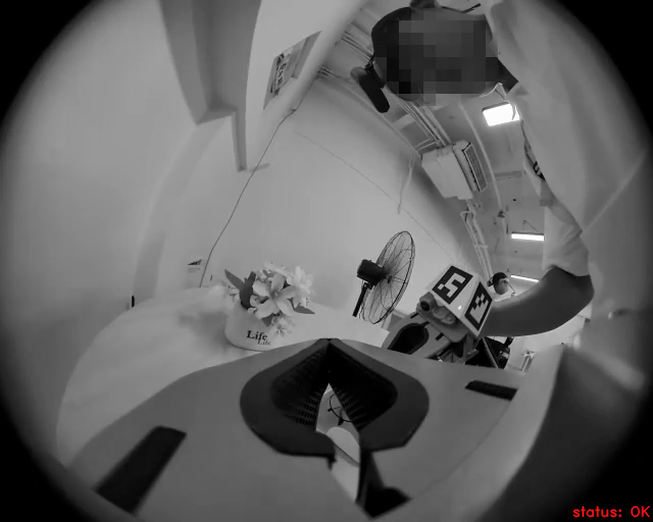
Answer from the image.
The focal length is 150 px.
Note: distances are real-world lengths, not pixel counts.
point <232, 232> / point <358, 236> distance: 4.3 feet.
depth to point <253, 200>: 4.0 feet.
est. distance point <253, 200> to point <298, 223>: 1.5 feet.
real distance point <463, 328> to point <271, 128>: 5.4 feet.
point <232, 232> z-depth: 3.9 feet.
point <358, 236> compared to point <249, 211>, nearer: Point <249, 211>.
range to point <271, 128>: 3.4 feet.
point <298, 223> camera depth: 4.7 feet.
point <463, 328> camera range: 0.5 feet.
